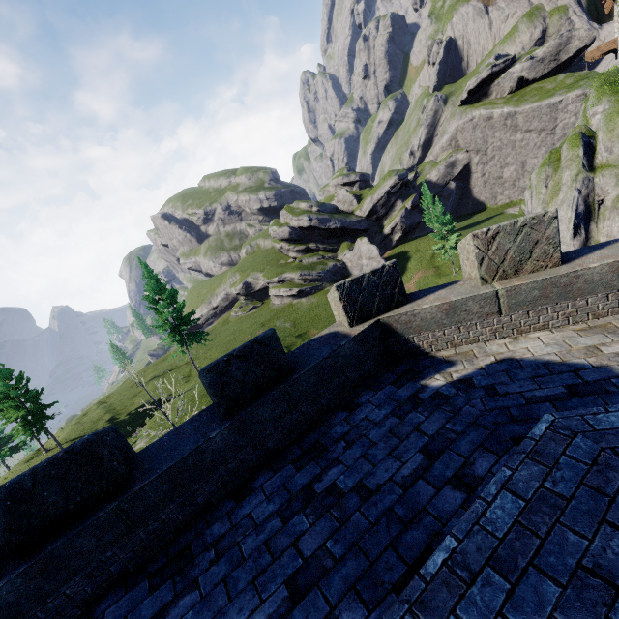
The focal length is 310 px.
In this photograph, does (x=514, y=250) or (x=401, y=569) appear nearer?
(x=401, y=569)

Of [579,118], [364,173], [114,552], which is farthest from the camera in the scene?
[364,173]

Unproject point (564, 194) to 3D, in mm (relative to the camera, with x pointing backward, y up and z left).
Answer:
(-21438, 7939, -17652)

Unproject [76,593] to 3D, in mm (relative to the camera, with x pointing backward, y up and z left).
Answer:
(-3914, -3590, 2942)

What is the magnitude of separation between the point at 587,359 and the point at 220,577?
6.02m

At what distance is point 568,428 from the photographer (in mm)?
2801

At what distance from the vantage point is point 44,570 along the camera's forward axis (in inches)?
146

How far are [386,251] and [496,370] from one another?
2314 inches

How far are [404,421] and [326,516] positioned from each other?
6.07ft

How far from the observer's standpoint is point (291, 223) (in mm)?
58281

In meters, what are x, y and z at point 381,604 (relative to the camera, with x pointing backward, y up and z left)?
(-2.99, -2.85, -0.70)

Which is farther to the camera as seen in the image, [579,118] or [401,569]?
[579,118]

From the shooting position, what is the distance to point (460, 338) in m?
6.07

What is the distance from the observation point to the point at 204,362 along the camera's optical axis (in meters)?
45.2

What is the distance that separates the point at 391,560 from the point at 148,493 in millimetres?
3217

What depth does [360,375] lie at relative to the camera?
612cm

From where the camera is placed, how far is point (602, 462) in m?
2.46

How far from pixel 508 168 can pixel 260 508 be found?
68.7m

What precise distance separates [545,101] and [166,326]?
6232 centimetres

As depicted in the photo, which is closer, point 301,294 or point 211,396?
point 211,396

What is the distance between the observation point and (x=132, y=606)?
3826 millimetres

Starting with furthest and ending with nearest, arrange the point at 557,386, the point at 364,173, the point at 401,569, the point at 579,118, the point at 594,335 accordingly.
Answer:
1. the point at 364,173
2. the point at 579,118
3. the point at 594,335
4. the point at 557,386
5. the point at 401,569

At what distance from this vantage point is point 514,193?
56.6 meters
